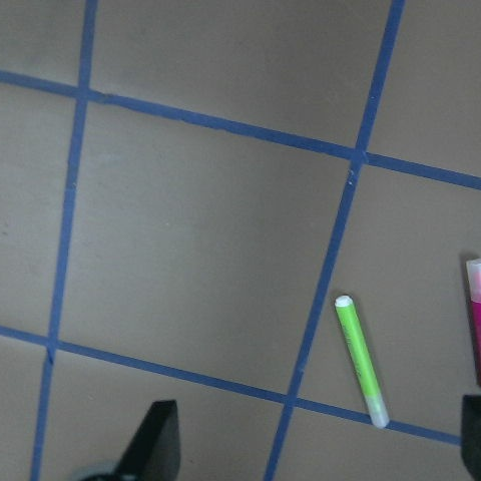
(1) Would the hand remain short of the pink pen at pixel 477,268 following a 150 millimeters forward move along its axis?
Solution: Yes.
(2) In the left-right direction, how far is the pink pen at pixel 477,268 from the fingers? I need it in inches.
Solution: 6.0 inches right.
